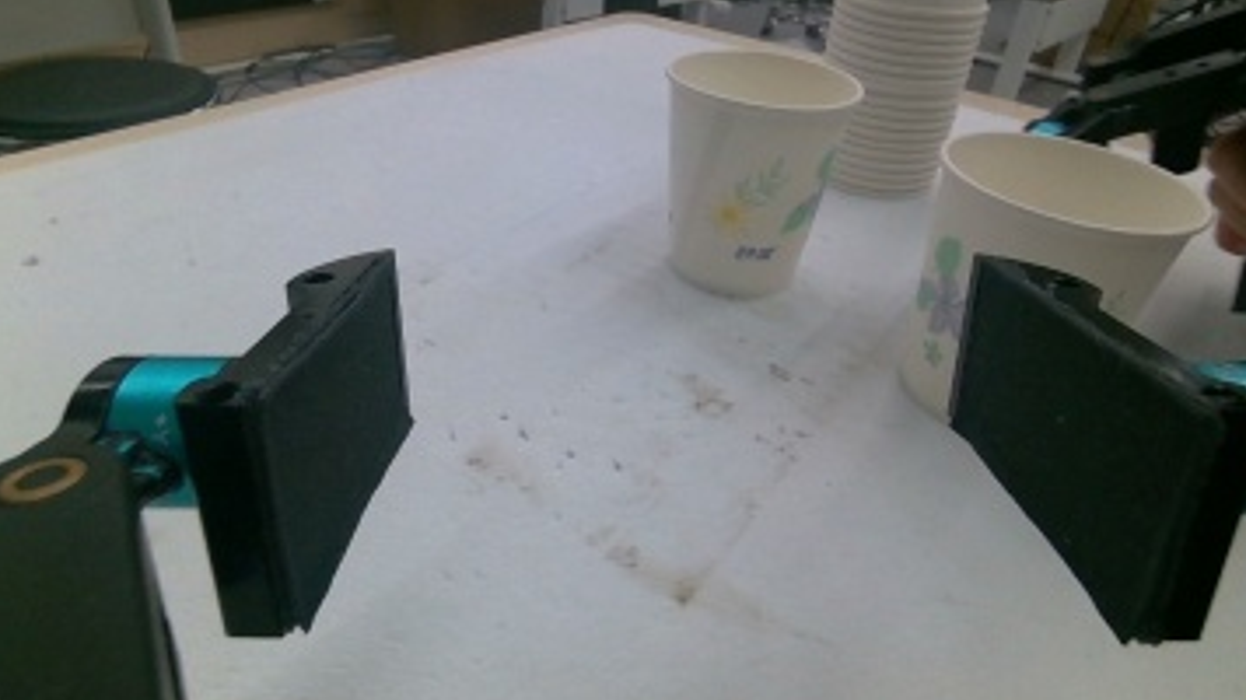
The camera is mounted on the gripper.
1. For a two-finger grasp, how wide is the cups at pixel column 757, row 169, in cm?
5.7
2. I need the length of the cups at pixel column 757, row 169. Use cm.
10.0
